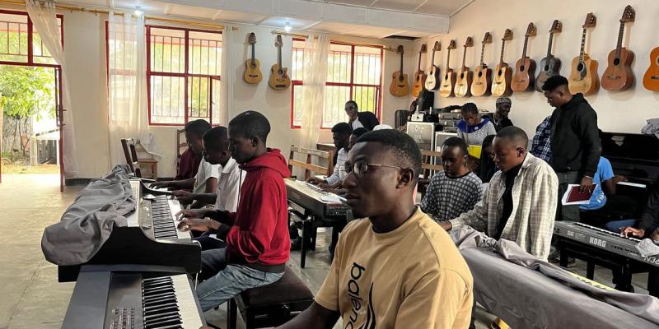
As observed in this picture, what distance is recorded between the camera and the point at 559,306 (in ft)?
6.76

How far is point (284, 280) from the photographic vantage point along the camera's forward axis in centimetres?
266

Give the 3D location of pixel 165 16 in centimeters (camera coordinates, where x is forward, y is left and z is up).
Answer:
(914, 307, 276)

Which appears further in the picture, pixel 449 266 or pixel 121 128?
pixel 121 128

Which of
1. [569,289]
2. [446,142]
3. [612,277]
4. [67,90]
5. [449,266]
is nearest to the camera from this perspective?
[449,266]

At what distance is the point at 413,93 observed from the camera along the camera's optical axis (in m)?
11.1

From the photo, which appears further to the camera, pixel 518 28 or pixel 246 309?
pixel 518 28

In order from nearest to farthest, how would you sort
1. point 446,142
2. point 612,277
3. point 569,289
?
point 569,289 < point 446,142 < point 612,277

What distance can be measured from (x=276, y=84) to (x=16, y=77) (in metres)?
6.01

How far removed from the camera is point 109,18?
8781 millimetres

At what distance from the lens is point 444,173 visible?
3.76 m

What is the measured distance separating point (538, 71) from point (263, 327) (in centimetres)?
679

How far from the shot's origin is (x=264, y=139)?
2.69 metres

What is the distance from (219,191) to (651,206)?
129 inches

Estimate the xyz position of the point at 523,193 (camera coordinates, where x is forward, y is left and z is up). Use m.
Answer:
(2.93, -1.16, -0.17)

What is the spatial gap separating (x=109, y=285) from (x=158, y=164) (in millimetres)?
8128

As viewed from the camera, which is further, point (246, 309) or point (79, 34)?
point (79, 34)

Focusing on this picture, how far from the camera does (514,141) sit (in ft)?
9.75

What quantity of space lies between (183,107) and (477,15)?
5.92 metres

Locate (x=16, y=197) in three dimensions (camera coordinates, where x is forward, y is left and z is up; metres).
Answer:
(7.73, 4.94, -0.53)

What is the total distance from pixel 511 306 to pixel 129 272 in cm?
173

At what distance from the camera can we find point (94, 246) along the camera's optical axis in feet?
6.00

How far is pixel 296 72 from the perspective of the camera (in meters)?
10.5
